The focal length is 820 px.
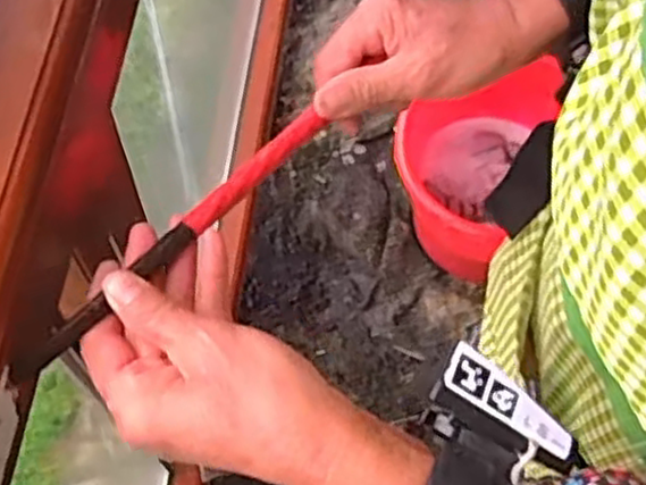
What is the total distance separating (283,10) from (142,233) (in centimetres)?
113.7

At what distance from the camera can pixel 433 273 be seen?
1.311 meters

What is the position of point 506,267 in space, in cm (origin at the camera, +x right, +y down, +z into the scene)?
(11.9, 1.6, 54.0)

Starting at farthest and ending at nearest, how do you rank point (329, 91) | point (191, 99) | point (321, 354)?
point (191, 99)
point (321, 354)
point (329, 91)

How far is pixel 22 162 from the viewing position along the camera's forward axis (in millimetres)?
336

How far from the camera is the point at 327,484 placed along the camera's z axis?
0.308 meters

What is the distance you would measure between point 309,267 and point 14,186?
1.003m

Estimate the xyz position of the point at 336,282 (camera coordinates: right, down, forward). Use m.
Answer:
(0.021, 0.063, 1.323)

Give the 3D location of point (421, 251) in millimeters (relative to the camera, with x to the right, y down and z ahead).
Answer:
(157, 14, 1327)

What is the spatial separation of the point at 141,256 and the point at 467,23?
0.202 m

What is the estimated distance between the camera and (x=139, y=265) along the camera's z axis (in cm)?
35.6

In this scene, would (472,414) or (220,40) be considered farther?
(220,40)

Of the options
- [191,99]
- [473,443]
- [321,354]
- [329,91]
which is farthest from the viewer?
[191,99]

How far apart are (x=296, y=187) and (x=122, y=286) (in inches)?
41.37

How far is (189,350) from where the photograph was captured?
322 mm

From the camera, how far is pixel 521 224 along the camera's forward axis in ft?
1.659

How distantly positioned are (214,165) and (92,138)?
3.212 ft

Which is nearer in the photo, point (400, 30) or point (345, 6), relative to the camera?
point (400, 30)

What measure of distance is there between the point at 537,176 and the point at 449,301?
82.4 cm

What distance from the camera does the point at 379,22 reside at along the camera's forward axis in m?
0.422

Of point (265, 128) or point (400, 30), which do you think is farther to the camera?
point (265, 128)

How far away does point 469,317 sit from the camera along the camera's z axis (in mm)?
1270

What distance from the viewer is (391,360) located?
1.271 meters
